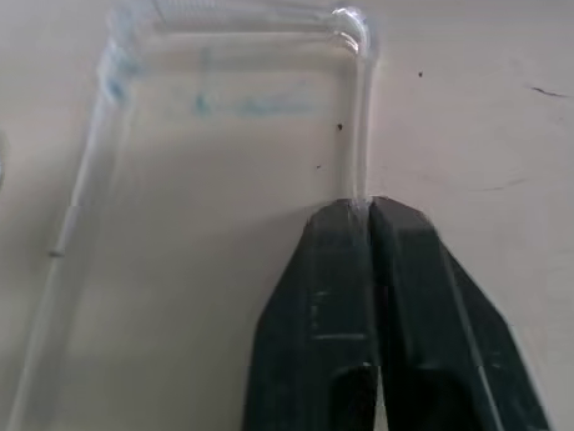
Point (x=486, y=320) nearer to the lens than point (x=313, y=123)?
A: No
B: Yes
B
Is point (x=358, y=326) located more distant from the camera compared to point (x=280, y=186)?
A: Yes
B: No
B
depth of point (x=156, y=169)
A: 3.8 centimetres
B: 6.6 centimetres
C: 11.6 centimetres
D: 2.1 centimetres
C
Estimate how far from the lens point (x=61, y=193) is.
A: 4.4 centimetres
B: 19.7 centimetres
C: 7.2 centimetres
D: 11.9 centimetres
D
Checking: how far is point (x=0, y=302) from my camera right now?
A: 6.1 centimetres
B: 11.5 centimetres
B
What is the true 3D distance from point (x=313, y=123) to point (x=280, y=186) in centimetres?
1.7 centimetres.
